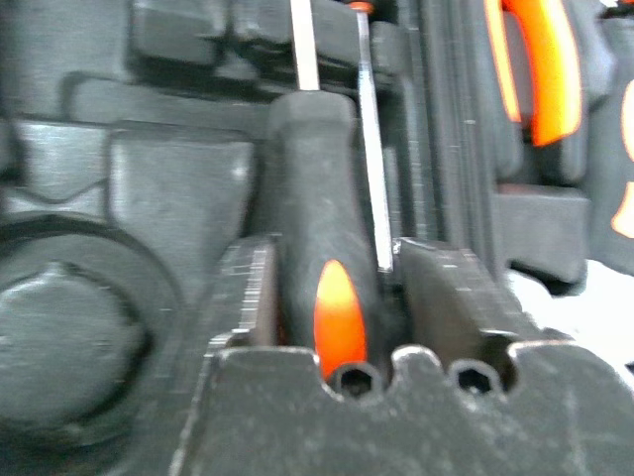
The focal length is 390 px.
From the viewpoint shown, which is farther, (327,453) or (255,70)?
(255,70)

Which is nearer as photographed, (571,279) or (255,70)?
(255,70)

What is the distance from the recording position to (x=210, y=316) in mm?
62

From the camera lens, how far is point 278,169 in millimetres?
95

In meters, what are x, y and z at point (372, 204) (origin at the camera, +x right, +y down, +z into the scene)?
(0.019, -0.010, 0.116)

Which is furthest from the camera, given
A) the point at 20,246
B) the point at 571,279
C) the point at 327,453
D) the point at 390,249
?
the point at 571,279

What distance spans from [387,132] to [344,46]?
1.15 inches

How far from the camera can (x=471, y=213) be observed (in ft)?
0.403

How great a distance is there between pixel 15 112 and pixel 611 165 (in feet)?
0.657

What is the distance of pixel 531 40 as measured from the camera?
0.148m

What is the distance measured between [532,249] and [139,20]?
0.141 metres

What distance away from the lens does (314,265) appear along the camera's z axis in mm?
86

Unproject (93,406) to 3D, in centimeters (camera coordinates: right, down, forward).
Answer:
(-4.5, 3.5, 8.0)

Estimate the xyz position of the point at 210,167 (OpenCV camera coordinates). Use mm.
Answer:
(-25, -18, 97)

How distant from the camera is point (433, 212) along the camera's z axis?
0.118 m

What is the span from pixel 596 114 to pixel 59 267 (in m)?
0.195

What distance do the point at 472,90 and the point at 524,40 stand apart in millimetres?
46

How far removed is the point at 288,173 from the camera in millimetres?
90

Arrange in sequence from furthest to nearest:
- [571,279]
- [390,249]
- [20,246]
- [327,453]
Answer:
[571,279] → [390,249] → [20,246] → [327,453]

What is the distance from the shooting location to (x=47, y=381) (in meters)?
0.078

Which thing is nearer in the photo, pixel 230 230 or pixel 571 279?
pixel 230 230

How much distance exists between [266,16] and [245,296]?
0.083m

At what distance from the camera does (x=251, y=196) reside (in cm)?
10.1
